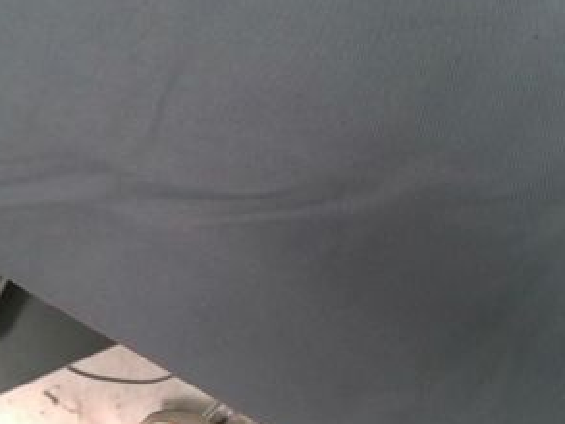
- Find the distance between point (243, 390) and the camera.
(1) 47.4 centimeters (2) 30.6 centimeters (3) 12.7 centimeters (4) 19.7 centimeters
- 2
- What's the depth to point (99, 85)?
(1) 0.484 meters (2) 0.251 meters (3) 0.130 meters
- 2
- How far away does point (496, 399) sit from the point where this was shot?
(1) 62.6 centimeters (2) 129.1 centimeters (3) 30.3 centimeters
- 3
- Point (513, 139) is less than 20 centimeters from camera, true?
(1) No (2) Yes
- 1
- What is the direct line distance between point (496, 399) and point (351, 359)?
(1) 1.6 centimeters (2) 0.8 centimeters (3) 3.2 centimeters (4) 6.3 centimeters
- 4
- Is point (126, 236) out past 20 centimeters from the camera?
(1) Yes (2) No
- 1
